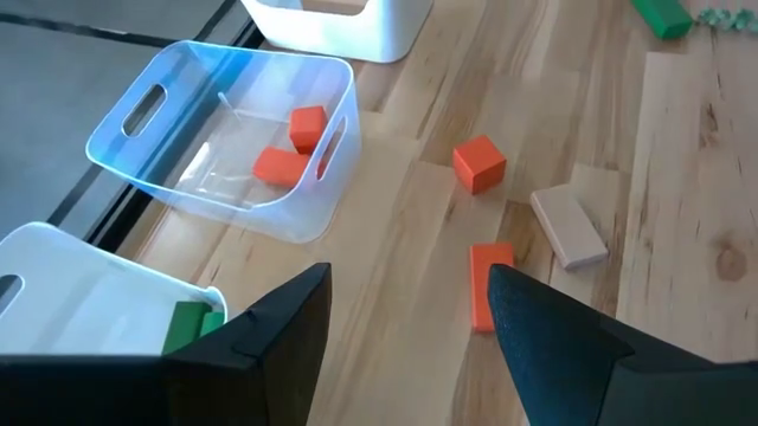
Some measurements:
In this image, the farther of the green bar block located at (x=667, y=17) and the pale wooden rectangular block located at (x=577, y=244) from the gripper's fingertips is the green bar block.
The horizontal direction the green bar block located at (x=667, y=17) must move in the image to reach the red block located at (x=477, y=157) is left.
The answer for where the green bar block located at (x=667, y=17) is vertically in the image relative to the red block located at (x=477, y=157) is up.
